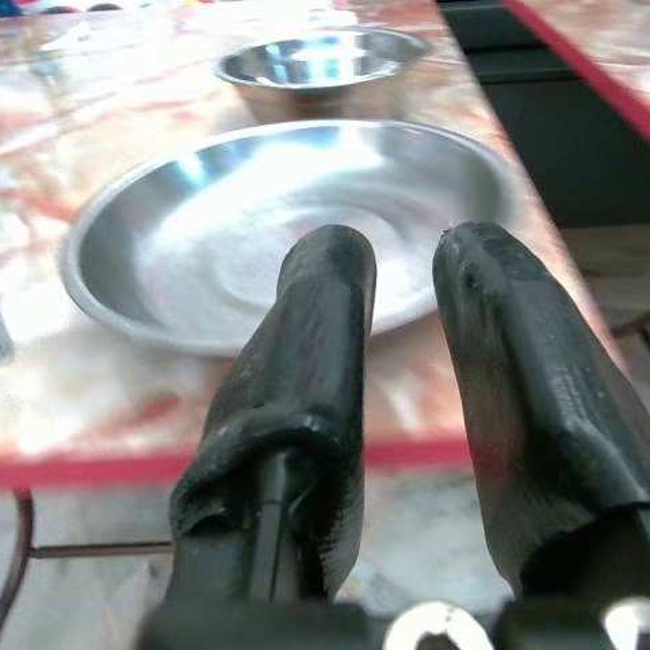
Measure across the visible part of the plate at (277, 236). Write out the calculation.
Real span: about 19.0 cm
Opposite edges: (62, 267), (520, 202)
Apparent span = sqrt((520 - 62)^2 + (267 - 202)^2) = 463 px
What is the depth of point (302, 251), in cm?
8.8
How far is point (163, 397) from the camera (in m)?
0.193
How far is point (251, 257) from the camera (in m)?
0.254
